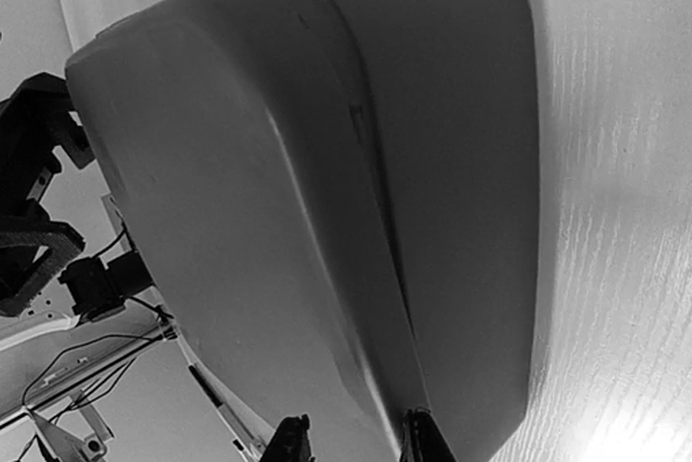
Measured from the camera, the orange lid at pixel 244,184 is 8.4 cm away.
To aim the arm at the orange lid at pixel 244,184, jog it 2.0 cm left and 5.3 cm up.
